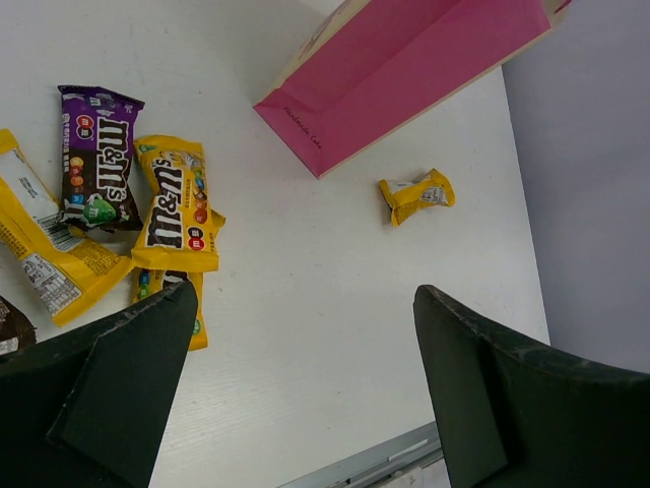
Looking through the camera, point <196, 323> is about 32 centimetres away.
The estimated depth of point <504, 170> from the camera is 76 centimetres.
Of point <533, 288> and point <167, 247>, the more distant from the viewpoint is point <533, 288>.
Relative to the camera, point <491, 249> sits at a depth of 68 centimetres.
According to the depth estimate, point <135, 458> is 10 centimetres from the camera.
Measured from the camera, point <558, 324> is 80 centimetres away.
